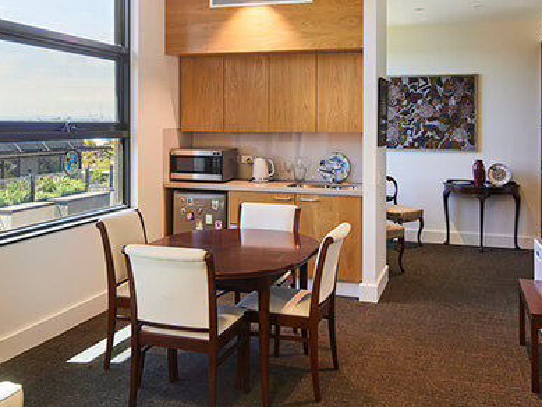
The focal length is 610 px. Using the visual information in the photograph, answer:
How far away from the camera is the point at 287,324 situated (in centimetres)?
319

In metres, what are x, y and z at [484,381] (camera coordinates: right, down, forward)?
(1.17, 0.96, 3.38)

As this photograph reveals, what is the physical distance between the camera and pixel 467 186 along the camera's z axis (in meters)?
6.79

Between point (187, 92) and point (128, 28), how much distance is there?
2.93 ft

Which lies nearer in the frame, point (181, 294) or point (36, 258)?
point (181, 294)

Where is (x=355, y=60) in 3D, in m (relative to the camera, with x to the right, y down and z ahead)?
(0.72, -1.22, 5.07)

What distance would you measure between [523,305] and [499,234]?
345cm

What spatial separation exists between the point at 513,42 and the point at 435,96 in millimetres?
1042

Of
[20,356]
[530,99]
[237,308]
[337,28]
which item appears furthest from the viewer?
[530,99]

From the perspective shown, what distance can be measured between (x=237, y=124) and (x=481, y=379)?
9.96 feet

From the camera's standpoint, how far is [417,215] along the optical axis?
6.36 metres

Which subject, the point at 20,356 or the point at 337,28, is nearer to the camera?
the point at 20,356

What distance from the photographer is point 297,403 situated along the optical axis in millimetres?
3102

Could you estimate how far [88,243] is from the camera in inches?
174

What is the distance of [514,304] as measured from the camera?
4.82 m

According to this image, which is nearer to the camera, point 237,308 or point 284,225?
point 237,308

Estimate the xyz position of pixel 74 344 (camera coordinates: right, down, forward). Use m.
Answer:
(-1.24, 0.88, 3.92)

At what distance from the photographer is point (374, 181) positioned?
4822 millimetres

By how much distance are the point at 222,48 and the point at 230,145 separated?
102 centimetres

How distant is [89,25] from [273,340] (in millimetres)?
2621

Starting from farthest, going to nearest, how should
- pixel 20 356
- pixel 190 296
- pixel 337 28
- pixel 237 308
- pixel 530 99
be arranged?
pixel 530 99 > pixel 337 28 > pixel 20 356 > pixel 237 308 > pixel 190 296

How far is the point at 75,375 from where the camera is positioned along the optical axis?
3.44 m

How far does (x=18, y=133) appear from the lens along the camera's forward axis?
382cm
